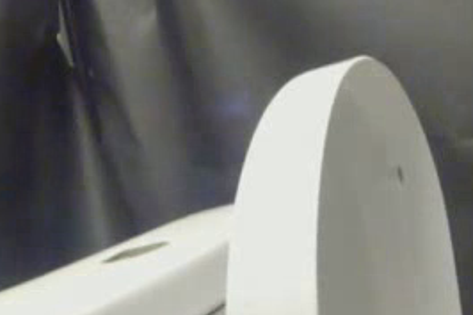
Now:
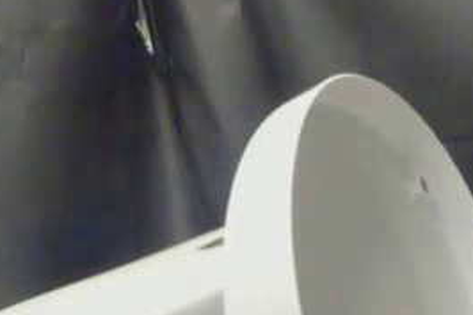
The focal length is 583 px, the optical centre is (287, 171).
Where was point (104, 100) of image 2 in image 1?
[22, 114]
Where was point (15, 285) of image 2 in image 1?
out of view
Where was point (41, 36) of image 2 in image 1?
out of view
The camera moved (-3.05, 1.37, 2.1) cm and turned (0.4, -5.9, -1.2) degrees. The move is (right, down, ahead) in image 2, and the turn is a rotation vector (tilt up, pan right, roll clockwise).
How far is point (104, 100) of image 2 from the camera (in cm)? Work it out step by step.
Same point in image 1: (22, 114)
Lens distortion: too large to triangulate
Depth ≈ 60.9 cm
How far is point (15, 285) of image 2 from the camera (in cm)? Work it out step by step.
Same point in image 1: out of view, so can't triangulate
Depth ≈ 48.8 cm
